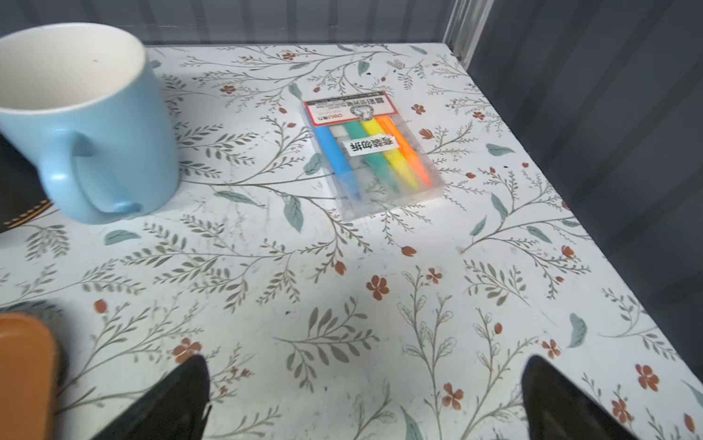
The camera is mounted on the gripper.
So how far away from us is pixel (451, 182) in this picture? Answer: Along the camera's viewing axis, pixel (451, 182) is 11.8 inches out.
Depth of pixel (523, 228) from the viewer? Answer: From the viewpoint of this photo, pixel (523, 228) is 11.0 inches away.
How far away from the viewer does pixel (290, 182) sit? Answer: Looking through the camera, pixel (290, 182) is about 11.1 inches away.
